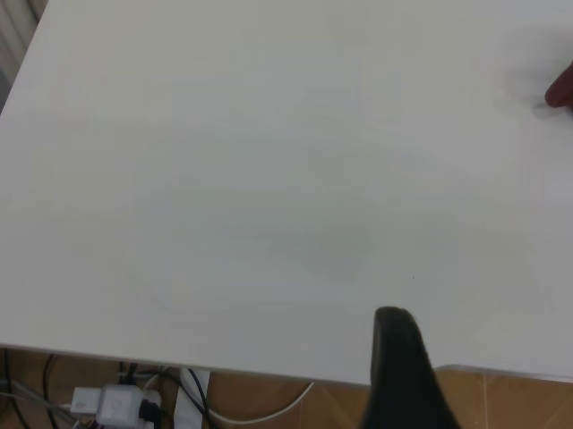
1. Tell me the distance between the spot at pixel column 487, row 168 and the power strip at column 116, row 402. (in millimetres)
about 845 millimetres
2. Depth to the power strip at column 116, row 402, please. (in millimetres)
about 1067 millimetres
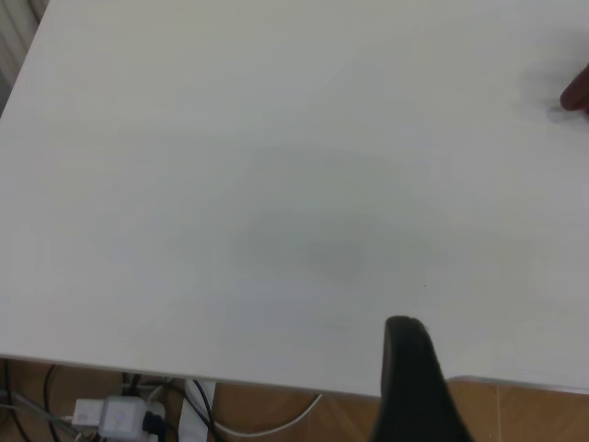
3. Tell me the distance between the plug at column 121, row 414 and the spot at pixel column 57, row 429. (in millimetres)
about 232 millimetres
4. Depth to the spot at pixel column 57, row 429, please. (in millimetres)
about 1199 millimetres
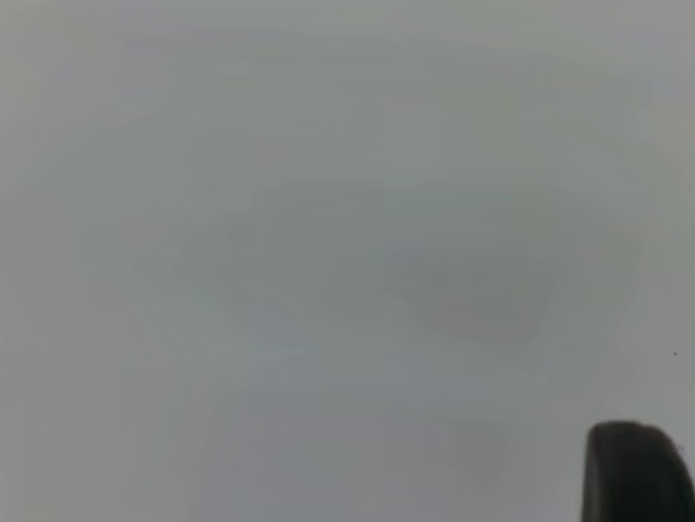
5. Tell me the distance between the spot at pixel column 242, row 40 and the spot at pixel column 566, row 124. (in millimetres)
about 146 millimetres
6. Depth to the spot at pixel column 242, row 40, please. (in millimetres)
about 555 millimetres
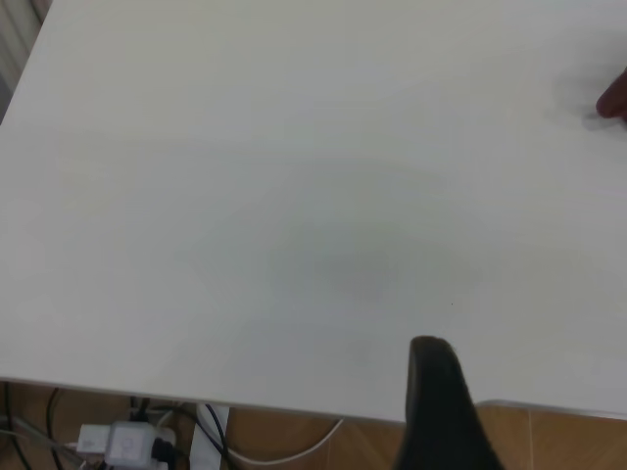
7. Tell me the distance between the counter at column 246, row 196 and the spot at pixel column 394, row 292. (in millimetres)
about 157 millimetres
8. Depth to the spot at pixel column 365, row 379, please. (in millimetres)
about 469 millimetres
